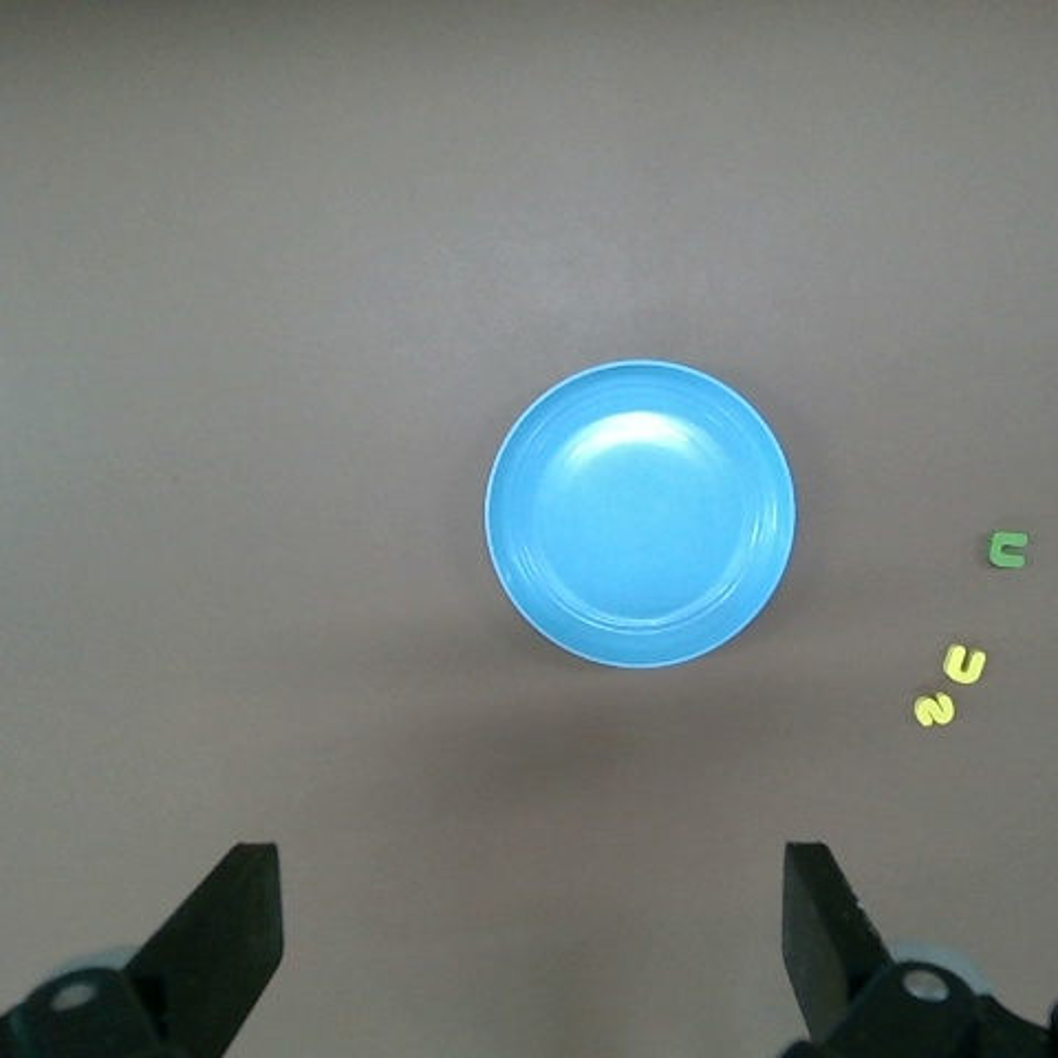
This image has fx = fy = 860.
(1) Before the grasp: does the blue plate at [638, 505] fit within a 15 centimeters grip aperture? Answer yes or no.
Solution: no
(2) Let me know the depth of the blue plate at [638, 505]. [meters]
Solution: 0.563 meters
